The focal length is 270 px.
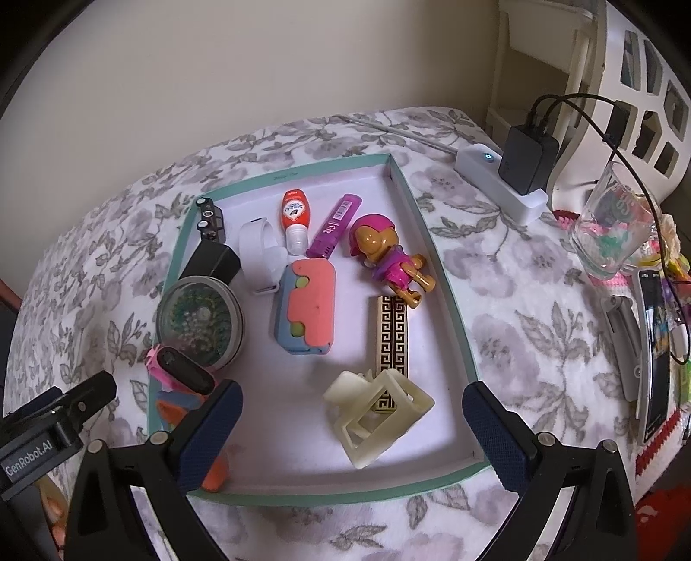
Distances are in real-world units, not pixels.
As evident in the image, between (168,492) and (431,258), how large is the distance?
0.204 metres

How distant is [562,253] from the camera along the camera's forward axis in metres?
0.209

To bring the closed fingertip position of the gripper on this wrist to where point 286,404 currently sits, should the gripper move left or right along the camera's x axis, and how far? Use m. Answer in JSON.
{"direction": "left", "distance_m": 0.045}

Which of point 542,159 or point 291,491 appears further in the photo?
point 542,159

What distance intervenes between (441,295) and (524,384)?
95 mm

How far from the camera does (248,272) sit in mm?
185

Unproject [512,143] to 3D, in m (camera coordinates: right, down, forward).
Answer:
(0.153, -0.152, 0.182)

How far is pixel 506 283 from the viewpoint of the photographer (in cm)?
20.0

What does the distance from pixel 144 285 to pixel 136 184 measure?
1.097 feet

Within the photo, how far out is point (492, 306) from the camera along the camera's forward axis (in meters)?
0.192

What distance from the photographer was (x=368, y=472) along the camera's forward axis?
0.479 ft

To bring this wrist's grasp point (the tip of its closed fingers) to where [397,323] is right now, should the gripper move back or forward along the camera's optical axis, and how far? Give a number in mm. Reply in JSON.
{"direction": "forward", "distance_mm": 46}

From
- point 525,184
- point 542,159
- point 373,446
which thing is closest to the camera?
point 373,446

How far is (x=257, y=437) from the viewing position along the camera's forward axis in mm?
162

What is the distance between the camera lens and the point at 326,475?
0.483ft

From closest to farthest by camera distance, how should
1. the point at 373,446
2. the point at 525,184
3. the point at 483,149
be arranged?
the point at 373,446 → the point at 525,184 → the point at 483,149

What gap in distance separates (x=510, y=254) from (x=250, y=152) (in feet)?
1.251

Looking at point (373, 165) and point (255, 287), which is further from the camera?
point (373, 165)

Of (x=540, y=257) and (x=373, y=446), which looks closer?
(x=373, y=446)

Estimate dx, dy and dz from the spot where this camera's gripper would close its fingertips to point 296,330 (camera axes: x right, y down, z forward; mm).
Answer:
(-38, -19, 48)

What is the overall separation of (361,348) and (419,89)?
0.476 metres

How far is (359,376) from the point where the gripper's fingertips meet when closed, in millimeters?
16

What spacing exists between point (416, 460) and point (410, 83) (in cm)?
54.3

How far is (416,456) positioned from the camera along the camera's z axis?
0.485ft

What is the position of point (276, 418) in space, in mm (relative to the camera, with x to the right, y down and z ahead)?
(-51, 79, 167)

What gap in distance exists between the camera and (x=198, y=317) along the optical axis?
0.166m

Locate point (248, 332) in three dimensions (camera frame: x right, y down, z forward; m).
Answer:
(-0.081, 0.023, 0.200)
